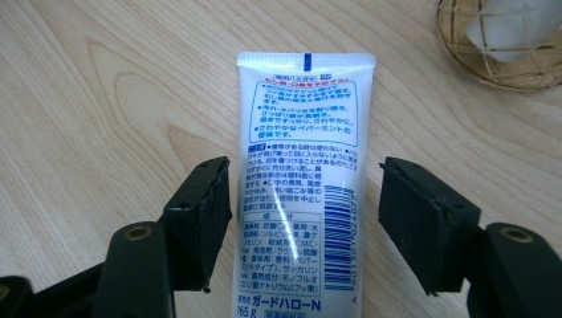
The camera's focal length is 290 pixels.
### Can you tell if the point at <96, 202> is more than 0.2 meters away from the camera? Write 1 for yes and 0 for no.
0

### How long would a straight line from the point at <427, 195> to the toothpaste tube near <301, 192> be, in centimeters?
approx 3.7 centimeters

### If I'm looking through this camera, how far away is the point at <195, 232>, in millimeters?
Close to 67 millimeters.

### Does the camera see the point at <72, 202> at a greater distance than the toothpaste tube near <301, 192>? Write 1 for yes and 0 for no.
1

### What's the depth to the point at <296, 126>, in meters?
I'd say 0.107 meters.

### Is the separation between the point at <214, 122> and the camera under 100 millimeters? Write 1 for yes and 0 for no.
0

